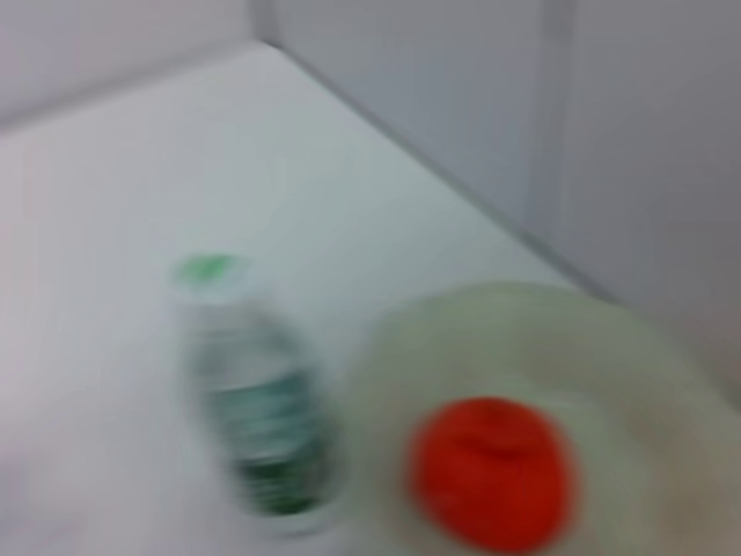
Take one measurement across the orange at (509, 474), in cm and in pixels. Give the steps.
Physical size ~ 8.2 cm
Edge pixels: (410, 470), (572, 478)
Apparent size = sqrt((572 - 410)**2 + (478 - 470)**2) = 162 px
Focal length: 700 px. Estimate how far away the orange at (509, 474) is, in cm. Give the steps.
Depth = focal length * physical size / apparent size = 700 * 8.2 / 162 = 35.4 cm
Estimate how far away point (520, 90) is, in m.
0.446
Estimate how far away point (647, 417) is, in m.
0.399
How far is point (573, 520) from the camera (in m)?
0.381
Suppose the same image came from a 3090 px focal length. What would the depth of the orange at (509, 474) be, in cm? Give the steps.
Depth = focal length * physical size / apparent size = 3090 * 8.2 / 162 = 156.4 cm
